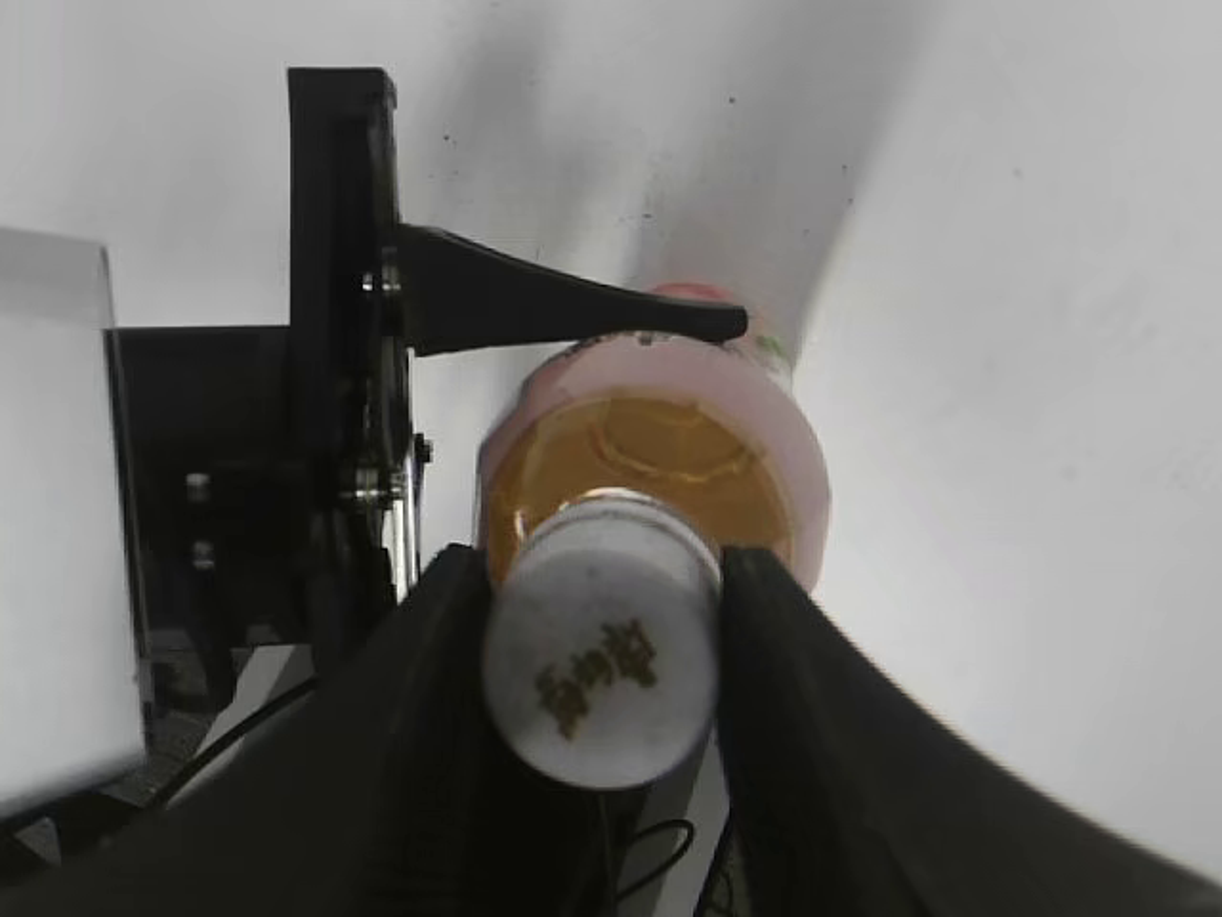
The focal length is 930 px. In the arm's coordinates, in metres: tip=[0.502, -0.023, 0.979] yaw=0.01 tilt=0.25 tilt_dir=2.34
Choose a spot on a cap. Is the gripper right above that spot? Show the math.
Cap: at (602, 669)
Going straight down, the gripper lands at: (606, 620)
Offset right in the image ≈ 0.001 m
Offset up in the image ≈ 0.001 m
Image right, in the arm's axes = (cos(yaw), sin(yaw)) = (cos(0.01), sin(0.01)) = (1.000, 0.010)
Image up, in the arm's axes = (-sin(yaw), cos(yaw)) = (-0.010, 1.000)
Move = offset right · image right + offset up · image up = 0.001 · (1.000, 0.010) + 0.001 · (-0.010, 1.000) = (0.001, 0.001) m
New position = tip + move = (0.502, -0.023) + (0.001, 0.001) = (0.503, -0.022) m
Length of the move = √(0.001² + 0.001²) = 0.001 m
Lined up (within 0.02 m)? 0.001 < 0.02, so yes
